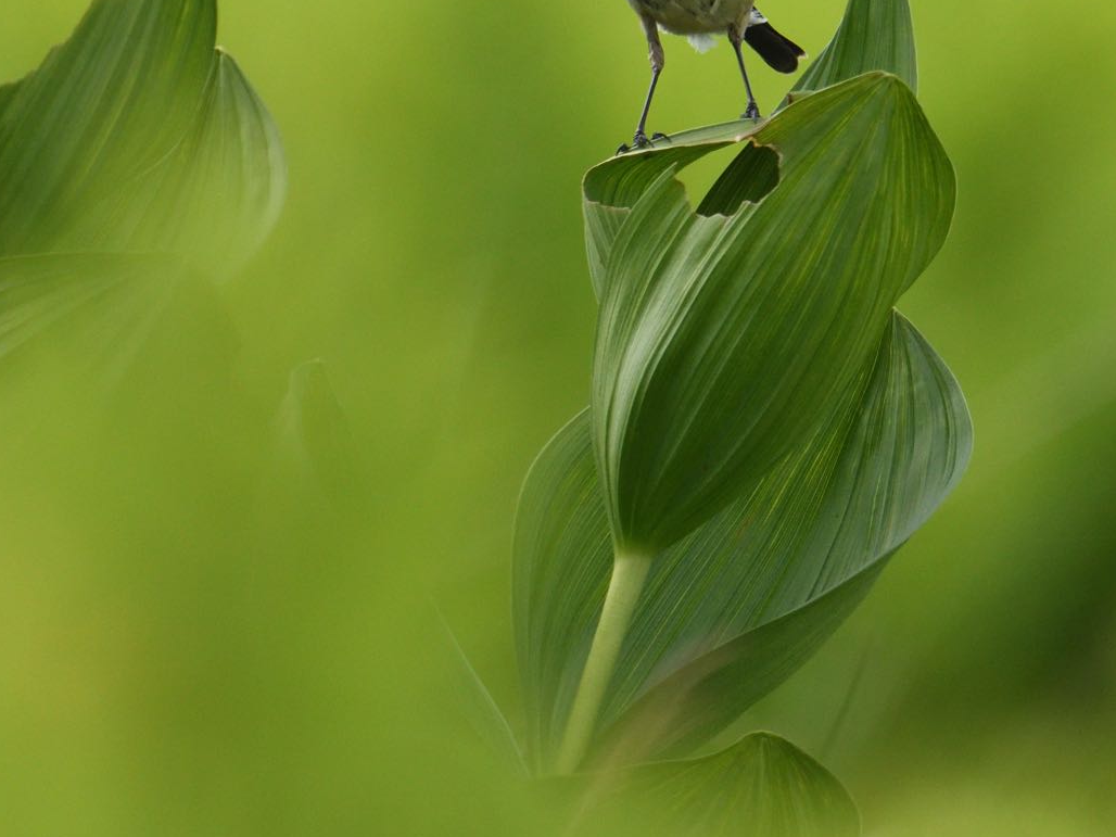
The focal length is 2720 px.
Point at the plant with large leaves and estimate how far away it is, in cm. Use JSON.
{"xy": [46, 164], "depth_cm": 91.7}
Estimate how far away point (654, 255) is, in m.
0.87
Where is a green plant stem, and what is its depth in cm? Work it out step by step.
Pixel: (604, 656)
Edge pixels: (563, 773), (637, 550)
Span in pixels = √((637 - 563)² + (773 - 550)²) = 235 px
True span ≈ 7.6 cm
Depth = focal length · true span / span in pixels = 2720 · 7.6 / 235 = 88.0 cm
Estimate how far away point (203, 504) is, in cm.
54.9
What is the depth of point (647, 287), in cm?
86.4
